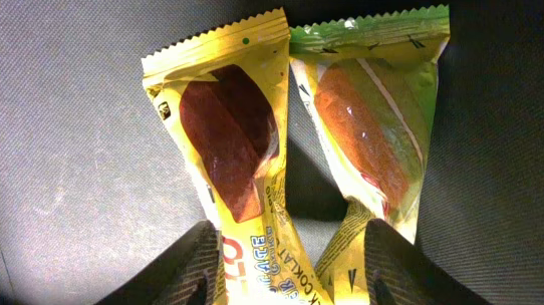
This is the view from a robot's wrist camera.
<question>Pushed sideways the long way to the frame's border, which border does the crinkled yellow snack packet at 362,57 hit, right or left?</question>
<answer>left</answer>
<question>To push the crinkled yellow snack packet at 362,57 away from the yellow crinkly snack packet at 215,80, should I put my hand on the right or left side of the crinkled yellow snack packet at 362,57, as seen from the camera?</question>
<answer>left</answer>
